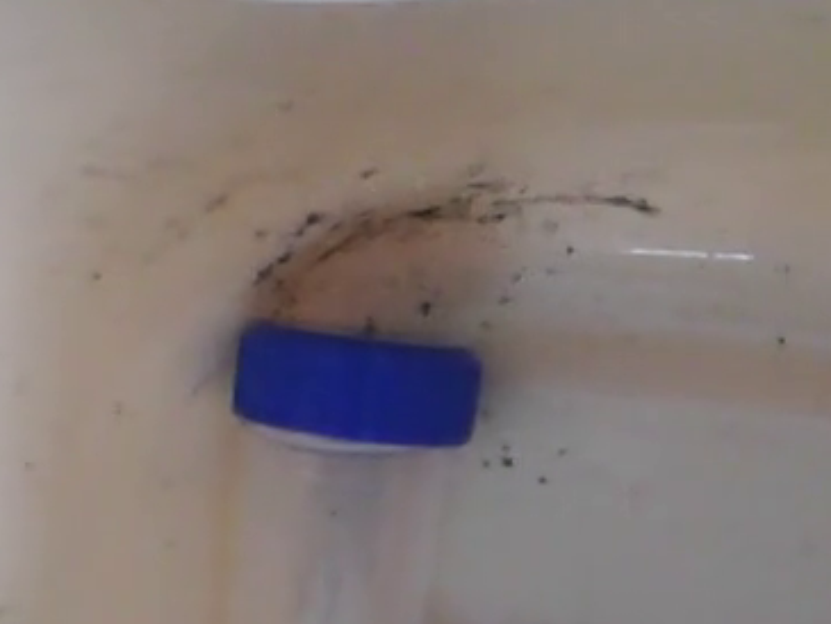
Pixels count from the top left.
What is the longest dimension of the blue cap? Somewhere around 1.3 in.
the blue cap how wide I'd say 0.5 in.
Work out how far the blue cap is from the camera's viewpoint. 5.7 in or so.
